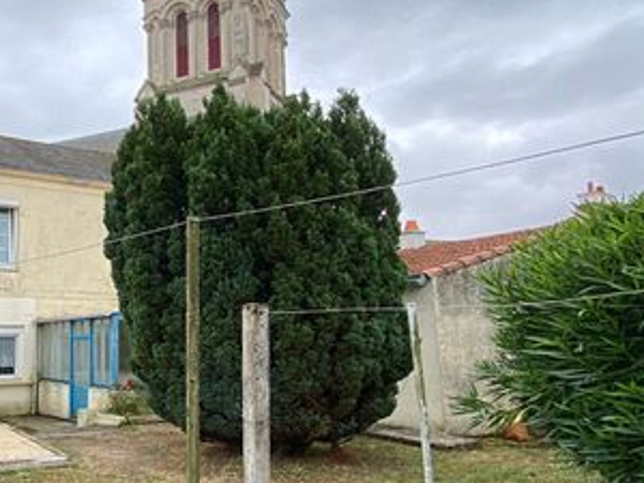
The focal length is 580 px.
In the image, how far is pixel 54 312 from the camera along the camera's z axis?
44.0 ft

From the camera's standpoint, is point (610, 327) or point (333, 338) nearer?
point (610, 327)

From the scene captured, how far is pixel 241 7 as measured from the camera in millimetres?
30928

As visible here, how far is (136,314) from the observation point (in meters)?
7.73

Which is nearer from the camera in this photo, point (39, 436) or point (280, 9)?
point (39, 436)

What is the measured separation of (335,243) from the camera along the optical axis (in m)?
7.78

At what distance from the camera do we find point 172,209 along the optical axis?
7943mm

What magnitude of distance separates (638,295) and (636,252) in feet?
1.29

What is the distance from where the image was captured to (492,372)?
6596mm

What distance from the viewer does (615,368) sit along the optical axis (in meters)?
5.59

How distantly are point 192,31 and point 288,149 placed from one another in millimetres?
26893

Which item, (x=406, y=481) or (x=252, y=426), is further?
(x=406, y=481)

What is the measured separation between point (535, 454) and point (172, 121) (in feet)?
24.9

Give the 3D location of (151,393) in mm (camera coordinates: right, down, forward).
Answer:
(-2458, 2180, 7823)

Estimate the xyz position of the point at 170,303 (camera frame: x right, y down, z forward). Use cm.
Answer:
(-211, 85, 765)

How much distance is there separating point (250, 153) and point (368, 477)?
445cm

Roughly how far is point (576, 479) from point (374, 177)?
458 centimetres

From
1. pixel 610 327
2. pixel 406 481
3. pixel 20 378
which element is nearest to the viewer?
pixel 610 327

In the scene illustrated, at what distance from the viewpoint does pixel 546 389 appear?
595cm

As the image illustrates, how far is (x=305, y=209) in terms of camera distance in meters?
7.62

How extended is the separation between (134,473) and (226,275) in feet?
9.62

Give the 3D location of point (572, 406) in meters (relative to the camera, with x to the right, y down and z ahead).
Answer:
(1.97, 1.44, 5.73)

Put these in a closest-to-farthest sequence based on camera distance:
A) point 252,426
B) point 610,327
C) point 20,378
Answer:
1. point 252,426
2. point 610,327
3. point 20,378
